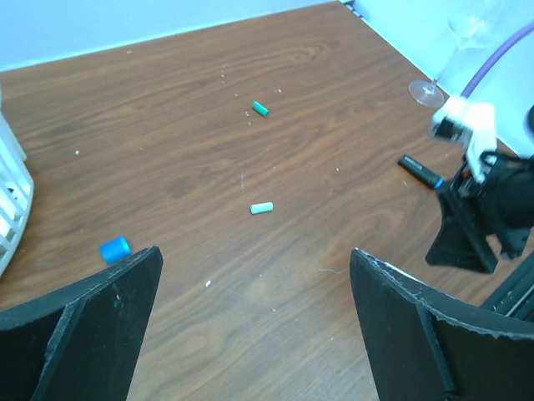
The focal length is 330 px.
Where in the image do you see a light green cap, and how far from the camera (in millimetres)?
(263, 208), 465 mm
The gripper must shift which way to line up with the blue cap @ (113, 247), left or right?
Left, judging by the image.
